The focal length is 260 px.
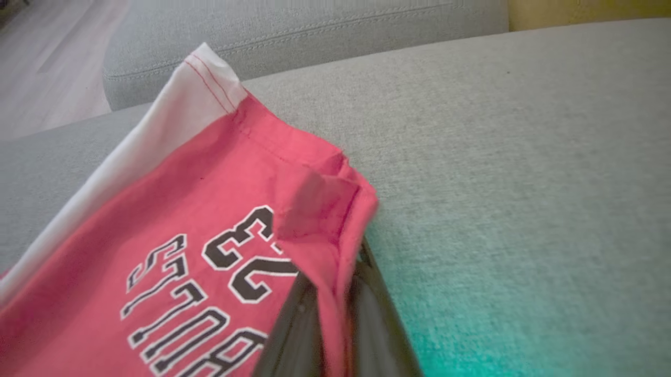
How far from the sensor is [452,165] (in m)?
0.121

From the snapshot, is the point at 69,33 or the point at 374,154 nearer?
the point at 374,154

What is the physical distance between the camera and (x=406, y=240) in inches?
4.12

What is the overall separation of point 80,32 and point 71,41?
0.082 metres

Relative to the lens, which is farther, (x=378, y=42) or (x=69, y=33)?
(x=69, y=33)

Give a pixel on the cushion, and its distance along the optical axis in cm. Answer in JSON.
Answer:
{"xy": [525, 131], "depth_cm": 12.6}

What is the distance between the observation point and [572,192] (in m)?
0.106

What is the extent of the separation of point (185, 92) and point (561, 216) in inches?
6.87

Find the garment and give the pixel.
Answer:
[183, 209]

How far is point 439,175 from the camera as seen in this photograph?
119 millimetres

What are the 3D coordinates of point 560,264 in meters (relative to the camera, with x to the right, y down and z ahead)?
(0.082, 0.020, 0.092)

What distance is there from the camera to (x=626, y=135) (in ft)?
0.384

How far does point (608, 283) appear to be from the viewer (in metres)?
0.087

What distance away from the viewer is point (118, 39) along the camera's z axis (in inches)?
13.52

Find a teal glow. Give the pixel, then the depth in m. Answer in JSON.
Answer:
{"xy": [472, 340], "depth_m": 0.084}

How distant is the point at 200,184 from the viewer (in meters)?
0.126

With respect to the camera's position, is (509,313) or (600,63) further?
(600,63)

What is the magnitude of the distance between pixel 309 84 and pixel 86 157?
0.540 ft

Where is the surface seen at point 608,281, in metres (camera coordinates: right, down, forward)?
(0.096, 0.025, 0.087)
